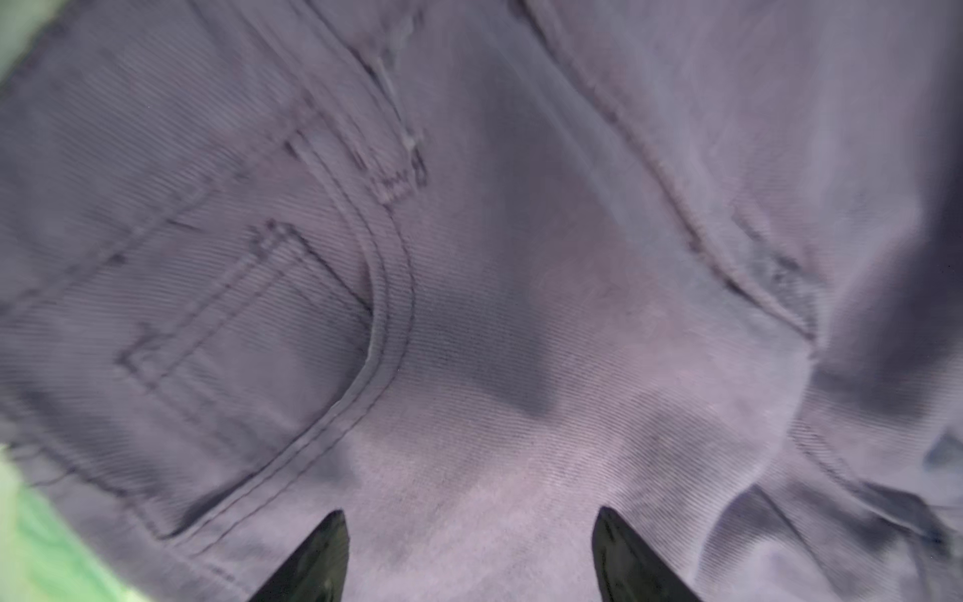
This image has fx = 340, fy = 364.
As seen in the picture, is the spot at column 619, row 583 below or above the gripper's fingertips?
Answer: below
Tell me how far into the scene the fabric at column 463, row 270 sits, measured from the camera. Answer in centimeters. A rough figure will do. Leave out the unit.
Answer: 10
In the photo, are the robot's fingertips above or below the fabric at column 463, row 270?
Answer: below
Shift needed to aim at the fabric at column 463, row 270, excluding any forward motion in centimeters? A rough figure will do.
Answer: 0 to the left, 6 up
